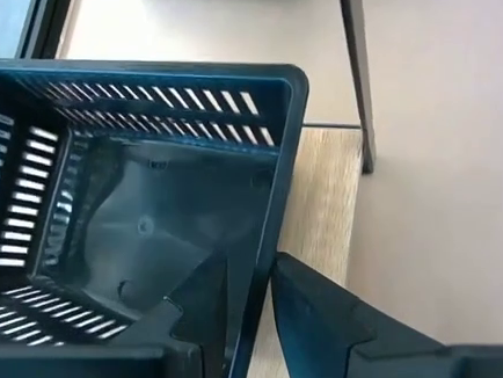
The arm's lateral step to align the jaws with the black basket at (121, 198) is 2.2 in to the left.
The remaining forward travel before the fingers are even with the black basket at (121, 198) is 3.0 in.
